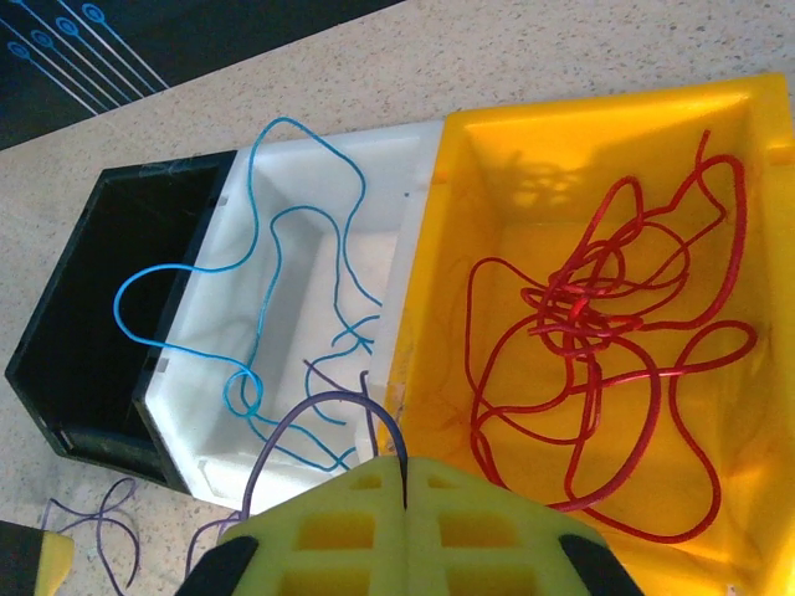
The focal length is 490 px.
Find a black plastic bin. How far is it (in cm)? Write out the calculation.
Pixel: (76, 371)
Opposite edges: (91, 462), (134, 166)
Apparent span = √((134 − 91)² + (462 − 166)²) = 299 px
Actual span ≈ 18.0 cm
Distance from the camera = focal length × actual span / apparent span = 490 × 18.0 / 299 = 29.5 cm
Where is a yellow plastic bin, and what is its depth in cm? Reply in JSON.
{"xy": [523, 176], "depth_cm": 22.2}
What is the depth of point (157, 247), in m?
0.342
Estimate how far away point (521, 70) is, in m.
0.310
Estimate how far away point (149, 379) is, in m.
0.222
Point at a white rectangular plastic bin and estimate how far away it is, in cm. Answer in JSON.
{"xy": [214, 447], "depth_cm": 24.2}
